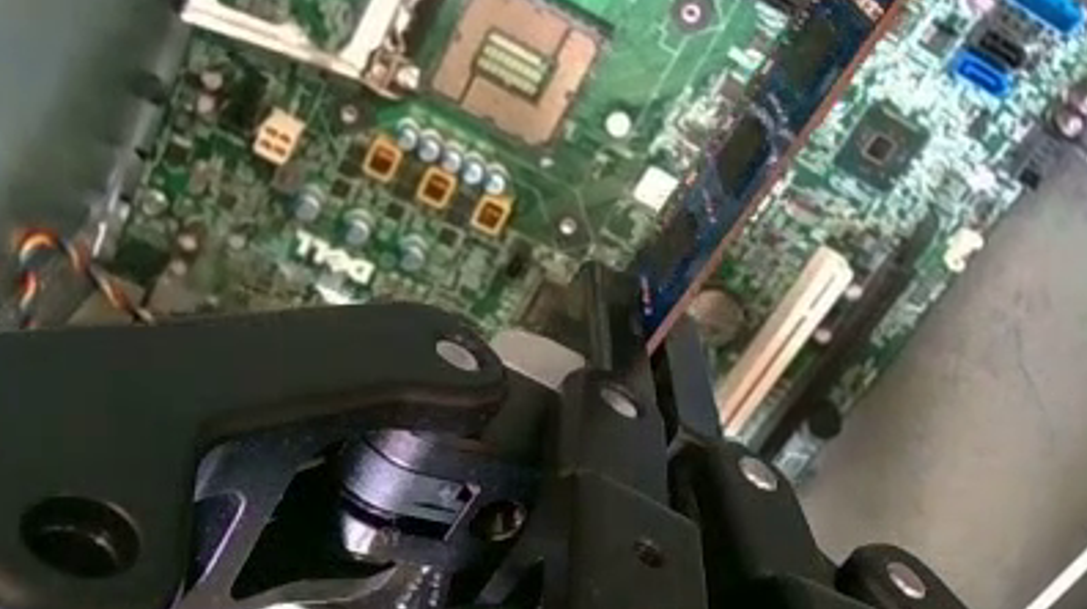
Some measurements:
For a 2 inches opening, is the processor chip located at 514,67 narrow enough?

yes

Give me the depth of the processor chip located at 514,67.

320 millimetres

